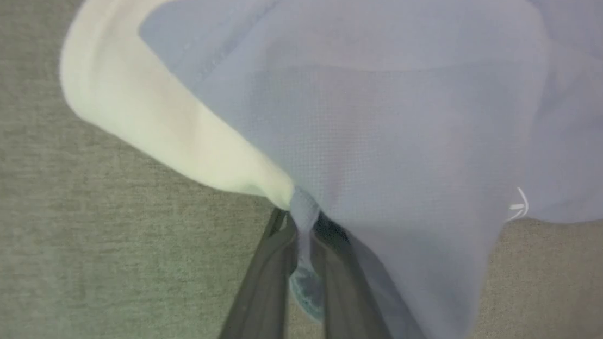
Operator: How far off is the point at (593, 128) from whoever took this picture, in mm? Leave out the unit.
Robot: 158
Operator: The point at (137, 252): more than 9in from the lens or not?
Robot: Nope
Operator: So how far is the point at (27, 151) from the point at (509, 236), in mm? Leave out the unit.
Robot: 221
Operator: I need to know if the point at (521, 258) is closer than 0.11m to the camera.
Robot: Nope
